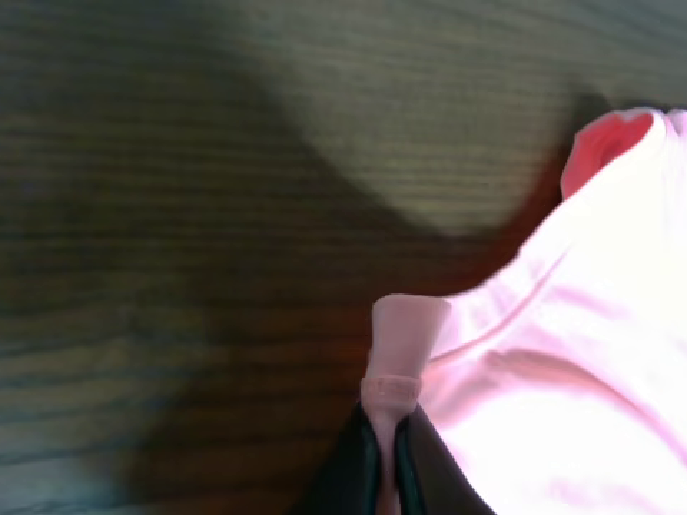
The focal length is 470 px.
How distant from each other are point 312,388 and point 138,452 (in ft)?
0.189

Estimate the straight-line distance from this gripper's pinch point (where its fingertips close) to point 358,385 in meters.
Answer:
0.081

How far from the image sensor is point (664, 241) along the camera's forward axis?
0.757 ft

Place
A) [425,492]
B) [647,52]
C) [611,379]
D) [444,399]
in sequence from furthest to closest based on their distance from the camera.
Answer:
[647,52]
[611,379]
[444,399]
[425,492]

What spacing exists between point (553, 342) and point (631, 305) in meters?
0.055

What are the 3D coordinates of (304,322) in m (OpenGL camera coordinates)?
(-0.014, -0.024, -0.171)

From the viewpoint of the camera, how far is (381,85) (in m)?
0.190

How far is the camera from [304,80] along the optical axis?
17.9cm

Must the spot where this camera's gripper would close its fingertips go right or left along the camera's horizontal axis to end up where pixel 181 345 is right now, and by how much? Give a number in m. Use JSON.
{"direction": "left", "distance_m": 0.061}

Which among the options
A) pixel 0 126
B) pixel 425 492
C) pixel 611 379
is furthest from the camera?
pixel 611 379

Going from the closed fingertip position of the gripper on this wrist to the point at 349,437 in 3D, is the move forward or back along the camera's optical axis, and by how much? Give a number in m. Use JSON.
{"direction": "back", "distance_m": 0.020}

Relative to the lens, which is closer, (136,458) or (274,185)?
(136,458)

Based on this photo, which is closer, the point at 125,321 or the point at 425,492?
the point at 425,492

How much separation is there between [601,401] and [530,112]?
5.56 inches

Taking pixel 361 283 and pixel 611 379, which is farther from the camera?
pixel 611 379

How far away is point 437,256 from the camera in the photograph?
191 mm

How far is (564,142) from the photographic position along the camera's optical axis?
0.220 m

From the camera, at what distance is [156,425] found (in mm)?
153

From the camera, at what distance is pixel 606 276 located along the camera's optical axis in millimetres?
214

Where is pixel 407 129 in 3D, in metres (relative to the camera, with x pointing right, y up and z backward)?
(0.027, 0.053, -0.192)

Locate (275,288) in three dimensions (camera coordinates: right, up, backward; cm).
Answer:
(-2.4, -1.1, -16.8)

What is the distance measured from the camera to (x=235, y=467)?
159 millimetres

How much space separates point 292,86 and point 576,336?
0.164 meters

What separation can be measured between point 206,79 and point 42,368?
0.106 m

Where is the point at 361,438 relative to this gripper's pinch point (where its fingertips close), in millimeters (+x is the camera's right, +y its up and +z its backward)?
(-5, 5, 21)

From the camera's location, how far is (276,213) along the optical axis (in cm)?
17.1

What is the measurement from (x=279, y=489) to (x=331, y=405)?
1.28 inches
